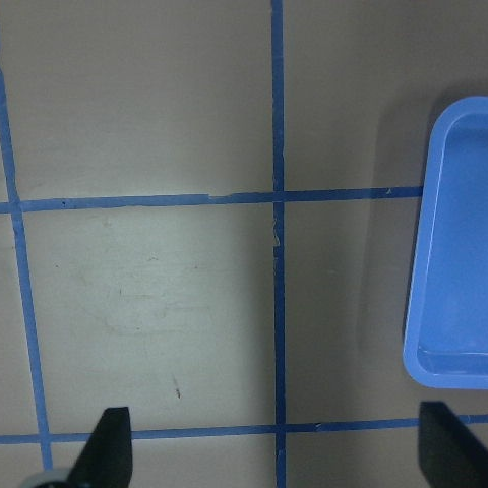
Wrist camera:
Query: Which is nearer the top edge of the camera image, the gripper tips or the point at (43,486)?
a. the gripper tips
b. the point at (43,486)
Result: a. the gripper tips
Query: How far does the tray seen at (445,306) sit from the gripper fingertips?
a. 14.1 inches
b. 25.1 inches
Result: a. 14.1 inches
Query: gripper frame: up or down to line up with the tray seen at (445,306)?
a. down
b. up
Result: a. down
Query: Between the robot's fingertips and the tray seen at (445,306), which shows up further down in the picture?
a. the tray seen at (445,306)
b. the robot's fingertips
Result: b. the robot's fingertips
